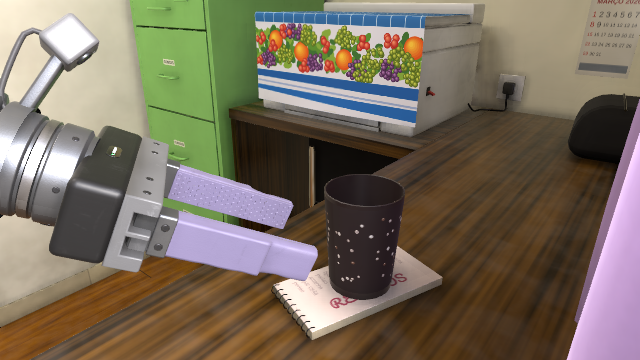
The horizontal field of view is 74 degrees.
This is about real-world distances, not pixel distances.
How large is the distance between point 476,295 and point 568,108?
108.6 cm

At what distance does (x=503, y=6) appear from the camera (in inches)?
55.16

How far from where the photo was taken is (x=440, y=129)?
1264 mm

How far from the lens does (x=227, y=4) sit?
1.41 m

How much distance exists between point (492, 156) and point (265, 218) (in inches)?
32.90

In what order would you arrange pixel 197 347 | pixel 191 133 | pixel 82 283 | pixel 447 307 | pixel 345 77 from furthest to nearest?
pixel 82 283, pixel 191 133, pixel 345 77, pixel 447 307, pixel 197 347

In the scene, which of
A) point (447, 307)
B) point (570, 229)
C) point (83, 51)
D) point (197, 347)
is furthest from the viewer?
point (570, 229)

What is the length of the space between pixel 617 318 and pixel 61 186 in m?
0.29

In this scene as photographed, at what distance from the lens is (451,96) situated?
4.347 feet

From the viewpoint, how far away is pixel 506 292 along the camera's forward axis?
0.55m

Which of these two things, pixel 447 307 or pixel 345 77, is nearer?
pixel 447 307

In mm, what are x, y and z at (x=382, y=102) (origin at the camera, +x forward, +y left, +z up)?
(1187, -174, 215)

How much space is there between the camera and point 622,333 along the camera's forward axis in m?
0.20

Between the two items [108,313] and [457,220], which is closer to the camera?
[457,220]

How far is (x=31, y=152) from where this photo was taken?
23.5 cm

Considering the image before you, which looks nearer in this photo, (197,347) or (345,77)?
(197,347)

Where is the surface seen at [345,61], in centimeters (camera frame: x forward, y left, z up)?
(122.4, -7.3, 33.9)

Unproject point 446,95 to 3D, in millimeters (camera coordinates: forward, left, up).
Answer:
(1292, -382, 255)

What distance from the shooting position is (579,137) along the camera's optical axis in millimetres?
1014

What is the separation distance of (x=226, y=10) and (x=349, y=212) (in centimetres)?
116.2

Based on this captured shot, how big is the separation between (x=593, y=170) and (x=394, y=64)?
1.752ft

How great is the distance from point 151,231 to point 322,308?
11.93 inches

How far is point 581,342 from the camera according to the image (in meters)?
0.23
